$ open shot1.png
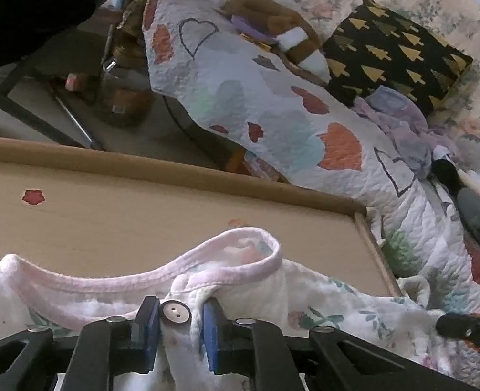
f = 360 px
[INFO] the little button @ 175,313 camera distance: 5 inches
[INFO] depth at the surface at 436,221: 23 inches
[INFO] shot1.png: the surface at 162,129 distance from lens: 46 inches
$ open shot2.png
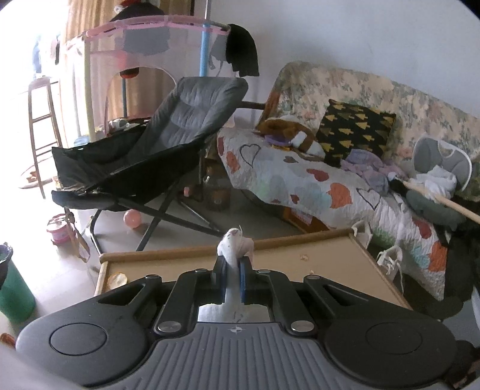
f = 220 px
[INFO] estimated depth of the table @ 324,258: 15 inches
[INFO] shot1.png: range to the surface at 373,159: 26 inches
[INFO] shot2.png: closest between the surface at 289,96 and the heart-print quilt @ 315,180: The heart-print quilt @ 315,180
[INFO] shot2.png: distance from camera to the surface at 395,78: 37 inches
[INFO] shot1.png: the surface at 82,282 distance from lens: 5 inches
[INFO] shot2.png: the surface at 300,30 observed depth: 48 inches
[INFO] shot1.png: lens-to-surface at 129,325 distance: 4 inches
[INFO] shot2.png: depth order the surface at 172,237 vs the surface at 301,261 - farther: The surface at 172,237
